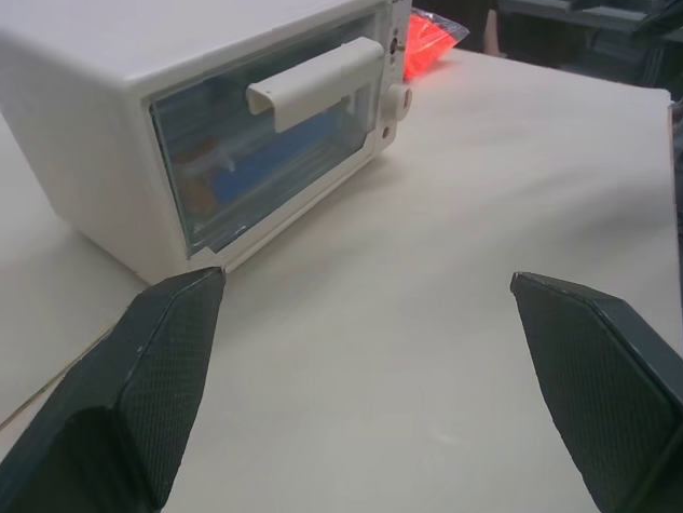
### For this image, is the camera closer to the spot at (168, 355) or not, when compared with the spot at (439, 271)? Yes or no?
Yes.

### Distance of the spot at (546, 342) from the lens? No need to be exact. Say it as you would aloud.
Nine centimetres.

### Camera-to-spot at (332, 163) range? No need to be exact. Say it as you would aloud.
Thirty-eight centimetres.

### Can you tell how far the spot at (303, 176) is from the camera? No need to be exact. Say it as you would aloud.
Thirty-six centimetres.

